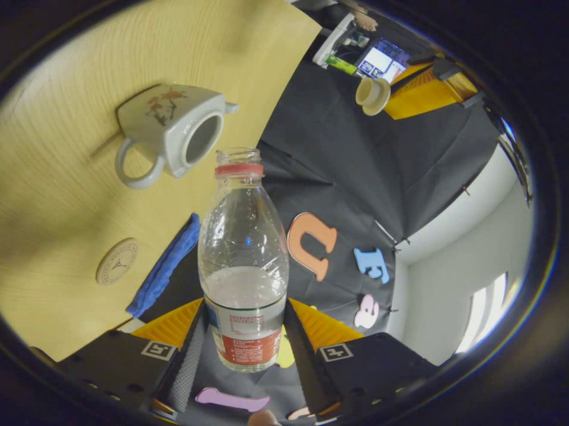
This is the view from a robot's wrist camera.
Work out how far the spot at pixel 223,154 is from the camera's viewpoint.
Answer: 10.4 centimetres
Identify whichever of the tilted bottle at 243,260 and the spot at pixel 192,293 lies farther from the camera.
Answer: The spot at pixel 192,293
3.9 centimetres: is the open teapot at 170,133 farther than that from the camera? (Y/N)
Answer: Y
